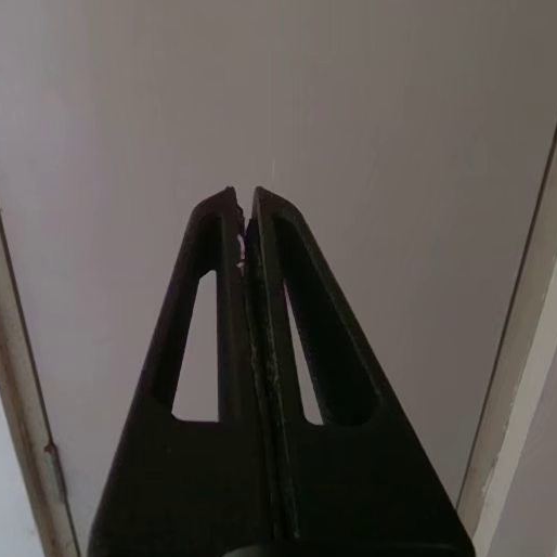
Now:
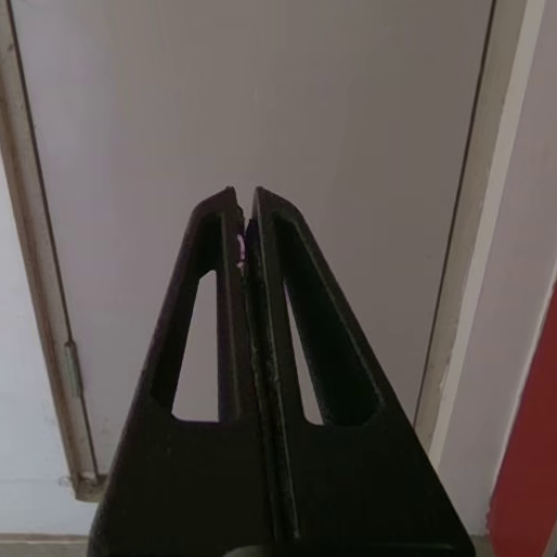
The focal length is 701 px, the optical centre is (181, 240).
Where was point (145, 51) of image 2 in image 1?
[136, 121]
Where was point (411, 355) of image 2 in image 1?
[451, 459]
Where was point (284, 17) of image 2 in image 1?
[310, 81]
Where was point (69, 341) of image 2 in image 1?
[50, 445]
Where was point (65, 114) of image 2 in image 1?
[37, 194]
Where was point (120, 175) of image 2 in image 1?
[107, 263]
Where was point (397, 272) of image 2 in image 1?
[438, 369]
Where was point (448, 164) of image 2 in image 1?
[506, 250]
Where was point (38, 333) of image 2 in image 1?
[11, 439]
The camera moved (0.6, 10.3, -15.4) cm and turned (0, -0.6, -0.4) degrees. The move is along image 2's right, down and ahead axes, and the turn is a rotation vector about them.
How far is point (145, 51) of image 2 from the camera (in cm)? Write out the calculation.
Match in image 1: (136, 121)
Lens distortion: small
With the camera's turn undone = (136, 121) rotated by (0, 0.6, 0.4) degrees = (144, 121)
Shift in y = 121 - 51 = 70 px
Pixels from centre = 121 - 240 = -119 px
Depth = (focal length × move down - pixels from centre × move ahead) / shift = (701 × 10.3 - (-119) × (-15.4)) / 70 = (7220.3 - 1832.6) / 70 = 5387.7 / 70 = 77.0 cm
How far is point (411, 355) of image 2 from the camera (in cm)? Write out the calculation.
Match in image 1: (451, 459)
Lens distortion: small
With the camera's turn undone = (451, 459) rotated by (0, 0.6, 0.4) degrees = (458, 462)
Shift in y = 462 - 355 = 107 px
Pixels from centre = 462 - 240 = 222 px
Depth = (focal length × move down - pixels from centre × move ahead) / shift = (701 × 10.3 - 222 × (-15.4)) / 107 = (7220.3 - (-3418.8)) / 107 = 10639.1 / 107 = 99.4 cm
